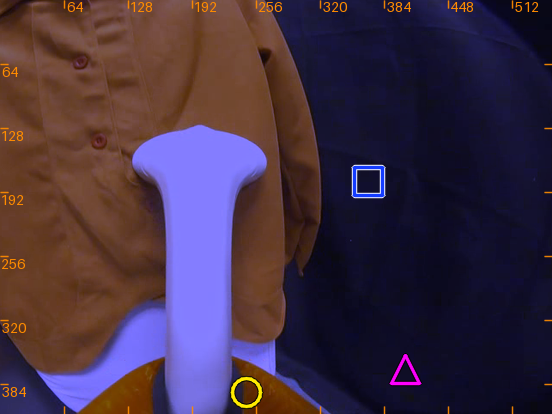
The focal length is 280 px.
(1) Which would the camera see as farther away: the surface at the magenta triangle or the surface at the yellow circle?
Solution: The surface at the magenta triangle.
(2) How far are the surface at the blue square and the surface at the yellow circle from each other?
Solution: 23.8 inches.
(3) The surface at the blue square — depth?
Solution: 24.8 inches.
